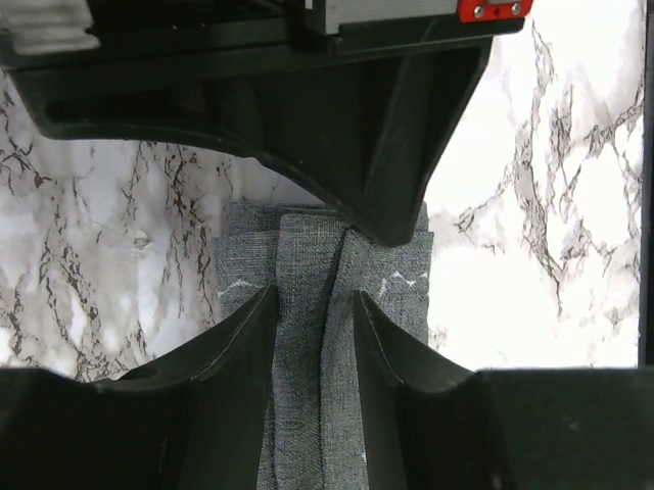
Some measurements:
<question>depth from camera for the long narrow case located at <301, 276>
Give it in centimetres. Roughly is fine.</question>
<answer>15 cm.</answer>
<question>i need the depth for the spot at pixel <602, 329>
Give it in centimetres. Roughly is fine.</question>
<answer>23 cm.</answer>
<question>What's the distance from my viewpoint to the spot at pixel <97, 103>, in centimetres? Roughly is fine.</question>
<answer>7 cm.</answer>
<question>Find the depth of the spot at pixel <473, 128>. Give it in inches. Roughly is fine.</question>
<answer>8 in.</answer>
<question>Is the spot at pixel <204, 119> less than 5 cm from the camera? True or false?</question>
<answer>False.</answer>
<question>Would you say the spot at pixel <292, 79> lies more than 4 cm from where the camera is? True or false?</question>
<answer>True.</answer>
